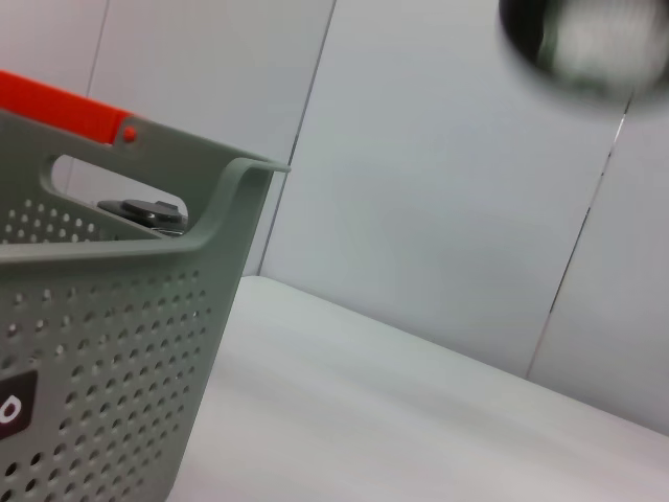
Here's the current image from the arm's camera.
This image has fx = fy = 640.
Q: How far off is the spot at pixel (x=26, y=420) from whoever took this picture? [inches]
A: Around 8.3 in.
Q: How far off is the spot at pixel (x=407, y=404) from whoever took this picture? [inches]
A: Around 22.8 in.
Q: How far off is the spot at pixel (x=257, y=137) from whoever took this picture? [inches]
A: Around 30.3 in.
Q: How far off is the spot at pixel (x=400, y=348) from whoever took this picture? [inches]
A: Around 29.2 in.
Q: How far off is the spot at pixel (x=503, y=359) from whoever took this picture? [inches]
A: Around 31.9 in.
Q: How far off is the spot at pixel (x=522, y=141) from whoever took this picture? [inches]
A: Around 30.6 in.
